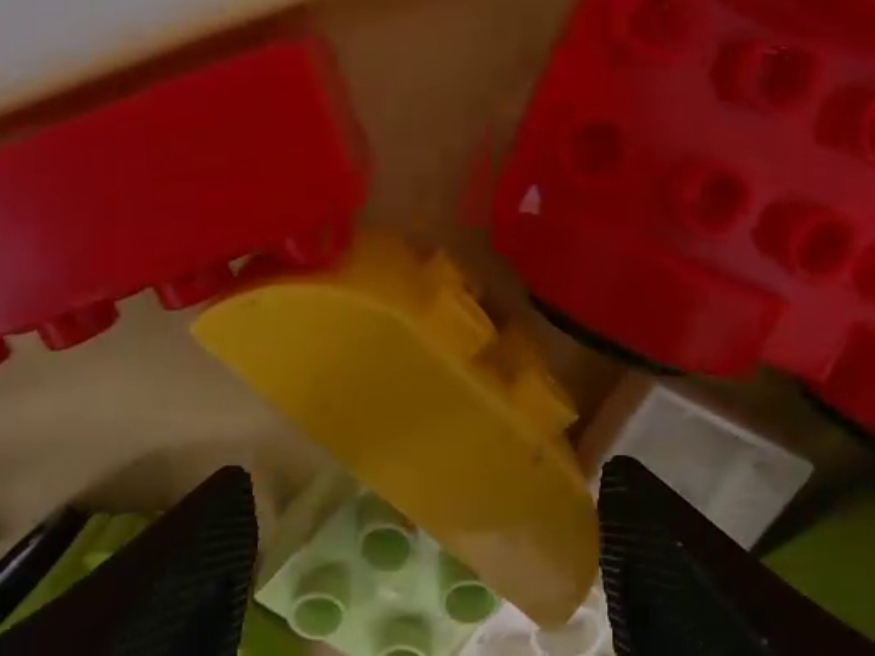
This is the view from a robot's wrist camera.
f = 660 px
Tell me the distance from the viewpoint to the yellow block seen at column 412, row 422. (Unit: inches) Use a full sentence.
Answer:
The distance from the camera to the yellow block seen at column 412, row 422 is 3.1 inches.
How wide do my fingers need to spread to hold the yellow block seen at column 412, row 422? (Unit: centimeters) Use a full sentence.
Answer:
A gripper closing on the yellow block seen at column 412, row 422 needs an opening of about 2.6 centimeters.
